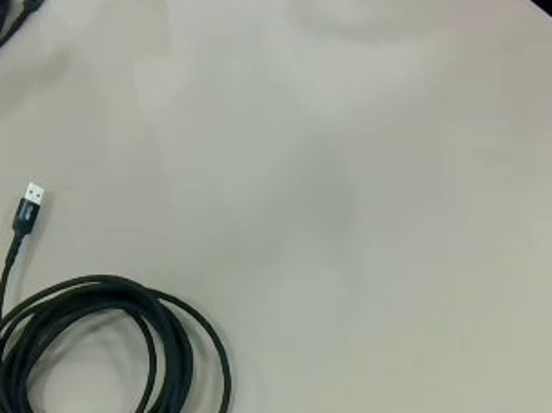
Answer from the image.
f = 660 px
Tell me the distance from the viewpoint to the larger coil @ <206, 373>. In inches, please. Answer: 15 in
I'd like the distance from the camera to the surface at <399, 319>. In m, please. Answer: 0.41 m
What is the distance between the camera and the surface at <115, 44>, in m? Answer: 0.50 m
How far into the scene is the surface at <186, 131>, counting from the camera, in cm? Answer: 46 cm
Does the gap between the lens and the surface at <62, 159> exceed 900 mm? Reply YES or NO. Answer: NO
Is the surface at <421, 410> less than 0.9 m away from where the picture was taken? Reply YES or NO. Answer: YES
